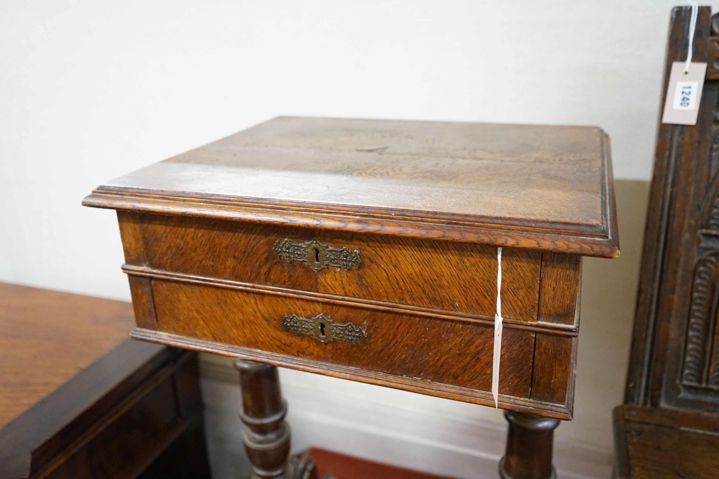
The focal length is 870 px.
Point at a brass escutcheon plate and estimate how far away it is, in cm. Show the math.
Position in the image: (317, 255)
Endpoints: (272, 248), (361, 261)
Size in pixels = √((361 − 272)² + (261 − 248)²) = 90 px
Actual size ≈ 9.1 cm
Distance from the camera = focal length × actual size / size in pixels = 870 × 9.1 / 90 = 88.0 cm
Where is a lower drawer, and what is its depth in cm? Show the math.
Position in the image: (350, 344)
Endpoints: (154, 304), (531, 367)
Size in pixels = √((531 − 154)² + (367 − 304)²) = 382 px
Actual size ≈ 40.2 cm
Distance from the camera = focal length × actual size / size in pixels = 870 × 40.2 / 382 = 91.6 cm
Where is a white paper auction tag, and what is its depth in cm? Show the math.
Position in the image: (497, 334)
Endpoints: (495, 406), (500, 248)
Size in pixels = √((500 − 495)² + (406 − 248)²) = 158 px
Actual size ≈ 15.6 cm
Distance from the camera = focal length × actual size / size in pixels = 870 × 15.6 / 158 = 85.9 cm
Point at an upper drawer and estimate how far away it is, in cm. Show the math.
Position in the image: (365, 281)
Endpoints: (124, 238), (538, 286)
Size in pixels = √((538 − 124)² + (286 − 238)²) = 417 px
Actual size ≈ 42.1 cm
Distance from the camera = focal length × actual size / size in pixels = 870 × 42.1 / 417 = 87.8 cm
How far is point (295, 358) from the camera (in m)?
0.951
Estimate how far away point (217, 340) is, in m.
0.977
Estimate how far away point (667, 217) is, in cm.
105.7
